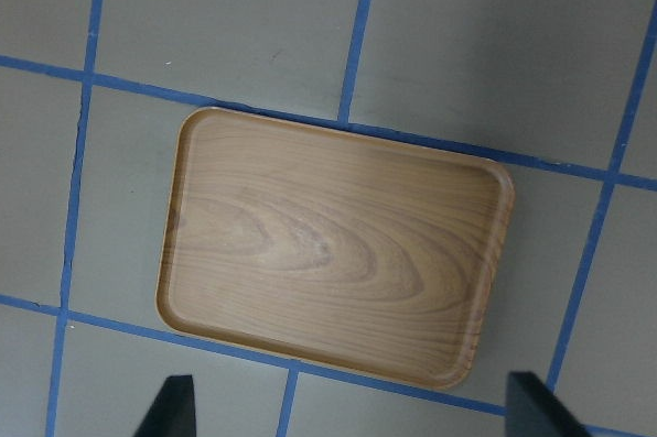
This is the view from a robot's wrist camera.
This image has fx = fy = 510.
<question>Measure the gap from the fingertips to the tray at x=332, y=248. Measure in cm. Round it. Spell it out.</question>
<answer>thirty-two centimetres</answer>
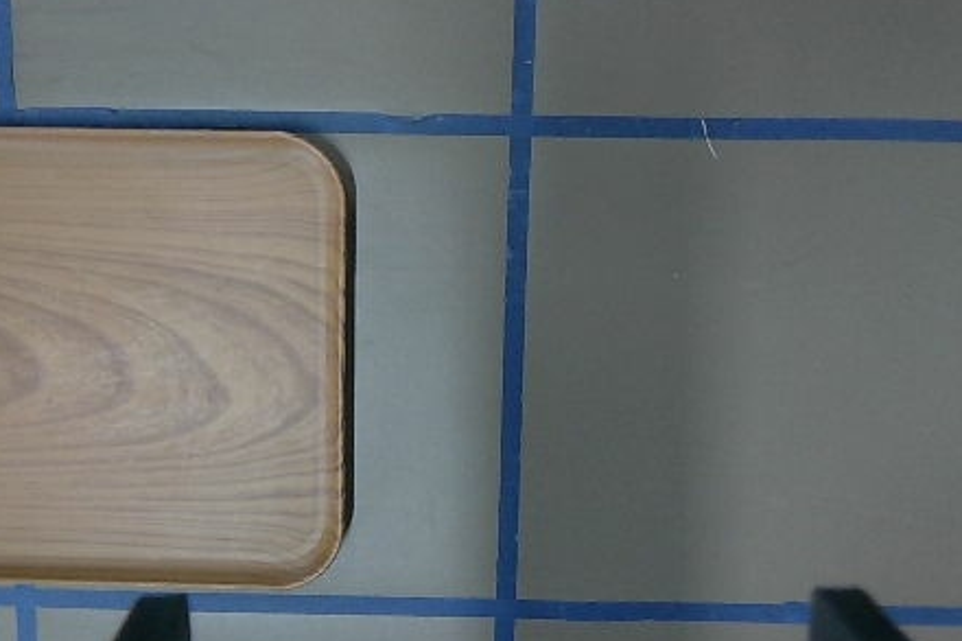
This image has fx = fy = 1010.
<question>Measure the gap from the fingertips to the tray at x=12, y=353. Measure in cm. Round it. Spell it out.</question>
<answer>thirty-nine centimetres</answer>
